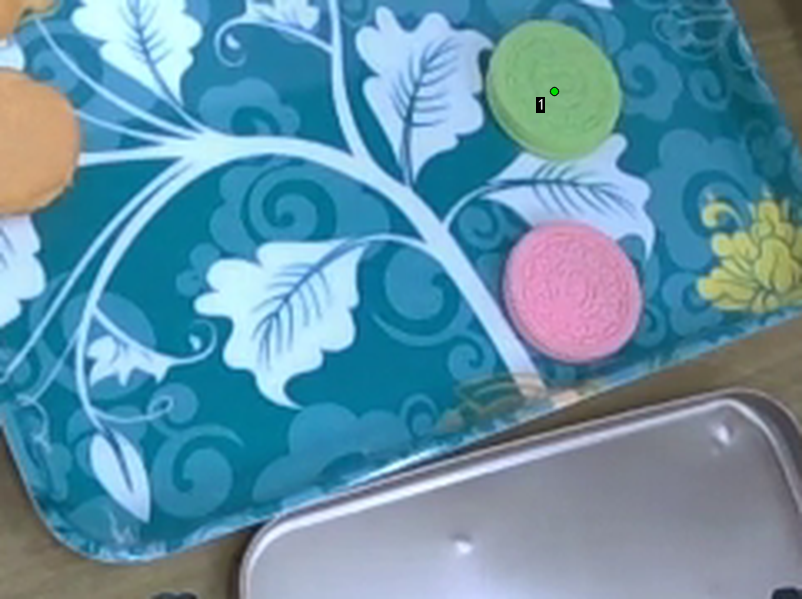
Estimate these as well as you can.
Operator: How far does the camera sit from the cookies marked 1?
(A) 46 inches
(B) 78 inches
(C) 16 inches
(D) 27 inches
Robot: C
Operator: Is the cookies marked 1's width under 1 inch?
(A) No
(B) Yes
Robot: A
